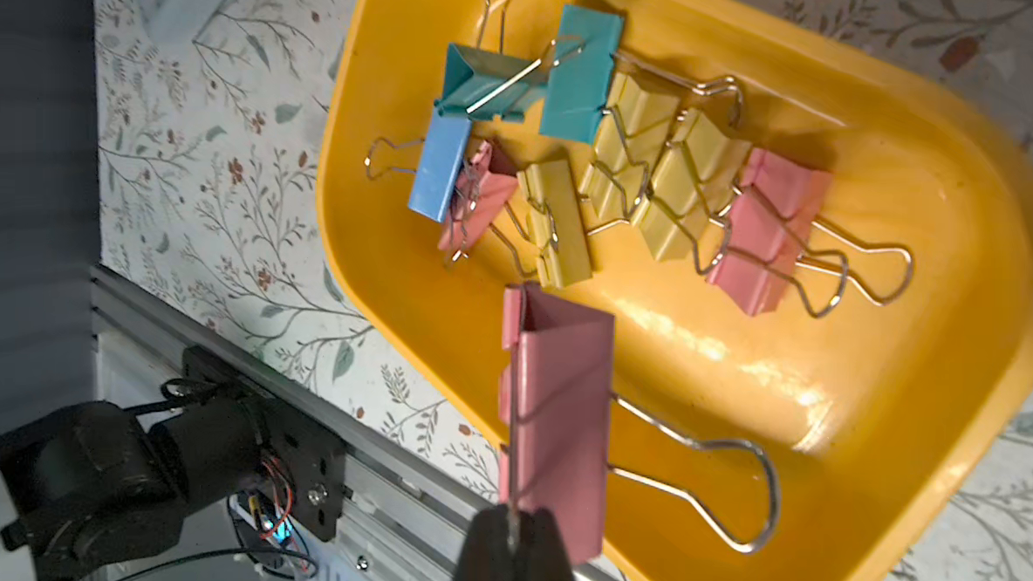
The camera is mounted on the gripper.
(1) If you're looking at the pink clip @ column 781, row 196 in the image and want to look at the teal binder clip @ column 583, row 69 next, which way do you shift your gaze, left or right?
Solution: left
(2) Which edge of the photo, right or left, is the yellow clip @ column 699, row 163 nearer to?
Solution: right
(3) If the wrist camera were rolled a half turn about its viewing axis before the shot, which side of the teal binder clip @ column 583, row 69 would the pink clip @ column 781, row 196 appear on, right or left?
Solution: left
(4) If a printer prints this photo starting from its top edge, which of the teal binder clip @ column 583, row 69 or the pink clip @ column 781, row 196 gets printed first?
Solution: the teal binder clip
